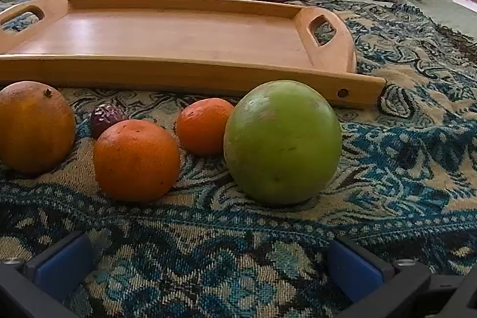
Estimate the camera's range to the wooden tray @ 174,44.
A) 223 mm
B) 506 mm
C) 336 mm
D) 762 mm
C) 336 mm
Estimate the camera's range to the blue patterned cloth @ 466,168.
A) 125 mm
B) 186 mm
B) 186 mm
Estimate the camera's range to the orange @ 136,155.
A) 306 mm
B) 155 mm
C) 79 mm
B) 155 mm
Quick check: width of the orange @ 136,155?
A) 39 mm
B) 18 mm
A) 39 mm
